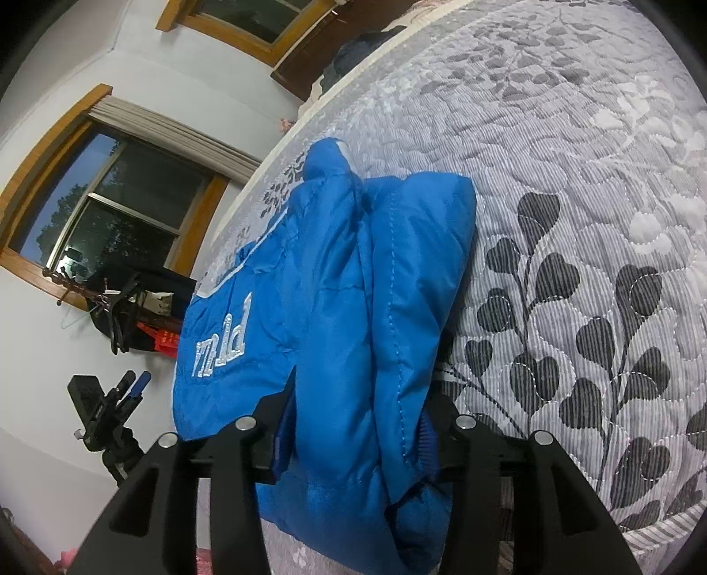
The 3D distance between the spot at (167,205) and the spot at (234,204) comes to 1443 mm.
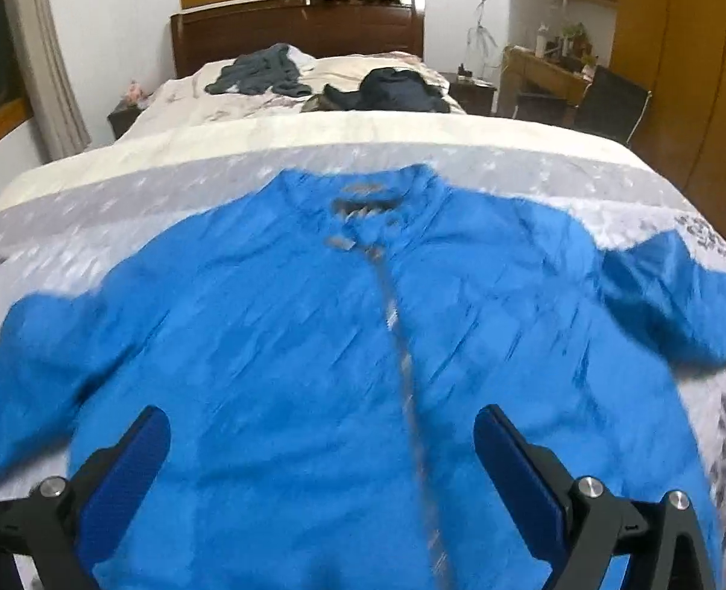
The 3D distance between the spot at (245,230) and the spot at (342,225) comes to 92 mm.
